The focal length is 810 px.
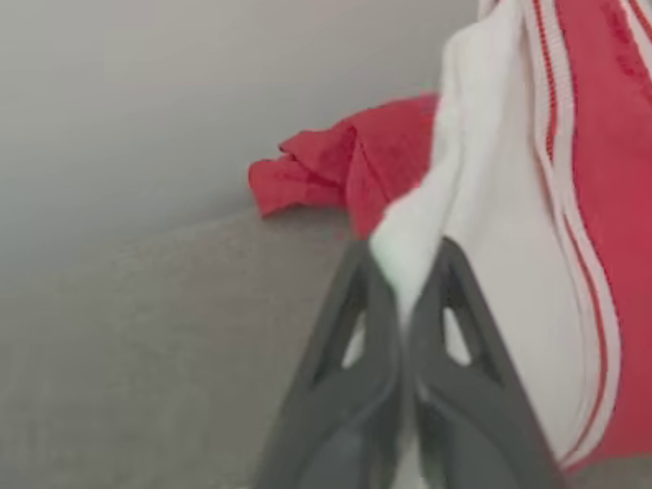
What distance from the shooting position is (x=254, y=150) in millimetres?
417

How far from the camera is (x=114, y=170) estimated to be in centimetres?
41.0

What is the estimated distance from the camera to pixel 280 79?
38.4 centimetres

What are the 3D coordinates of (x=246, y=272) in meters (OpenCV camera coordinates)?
(-0.030, 0.010, 0.315)

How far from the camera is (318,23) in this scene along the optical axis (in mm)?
360

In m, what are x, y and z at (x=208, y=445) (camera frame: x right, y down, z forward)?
(-0.036, 0.063, 0.271)

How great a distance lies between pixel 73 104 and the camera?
0.37m

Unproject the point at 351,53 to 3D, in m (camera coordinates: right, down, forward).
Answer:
(0.012, -0.091, 0.379)

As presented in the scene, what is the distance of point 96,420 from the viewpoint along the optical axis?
0.28m

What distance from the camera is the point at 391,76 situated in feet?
1.30

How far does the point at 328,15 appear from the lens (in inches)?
14.09

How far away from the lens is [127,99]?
14.73 inches
